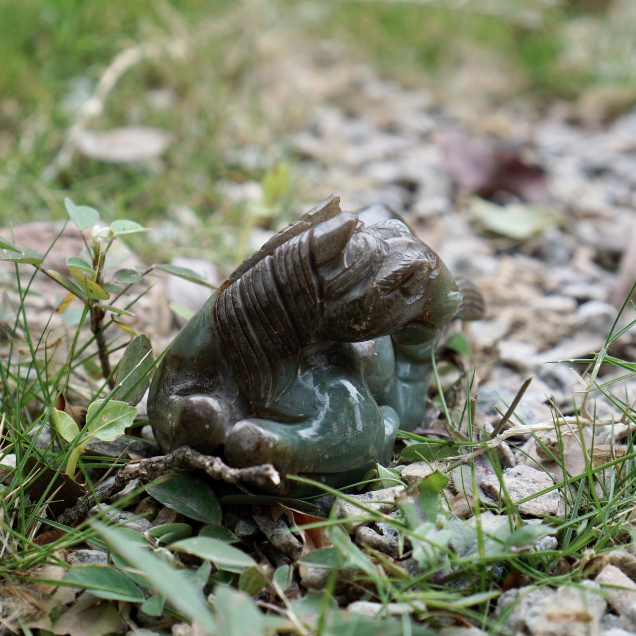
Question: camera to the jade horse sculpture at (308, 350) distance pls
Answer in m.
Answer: I'd estimate 0.296 m.

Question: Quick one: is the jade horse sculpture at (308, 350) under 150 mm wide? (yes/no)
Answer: Yes.

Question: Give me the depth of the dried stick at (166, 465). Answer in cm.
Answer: Looks like 28.6 cm.

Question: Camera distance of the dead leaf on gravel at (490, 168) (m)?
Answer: Its depth is about 0.569 m.

